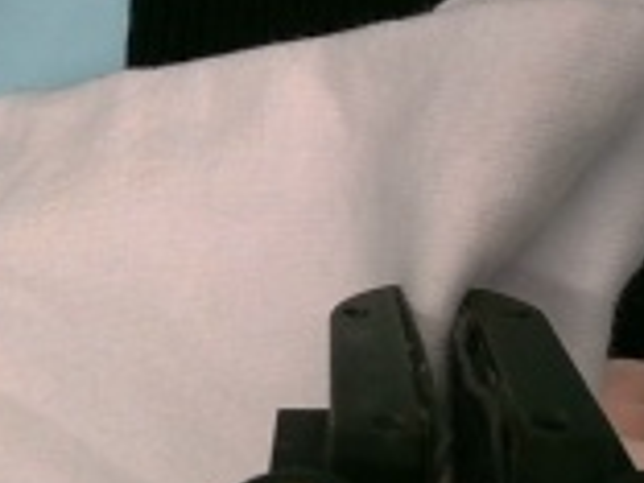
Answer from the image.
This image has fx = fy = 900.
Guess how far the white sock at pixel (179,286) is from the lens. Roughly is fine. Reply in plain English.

About 12 centimetres from the camera.

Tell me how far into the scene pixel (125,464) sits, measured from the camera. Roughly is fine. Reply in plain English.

Maybe 13 centimetres.

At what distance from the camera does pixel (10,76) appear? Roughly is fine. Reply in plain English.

Looks like 21 centimetres.

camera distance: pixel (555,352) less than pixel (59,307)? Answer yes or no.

yes

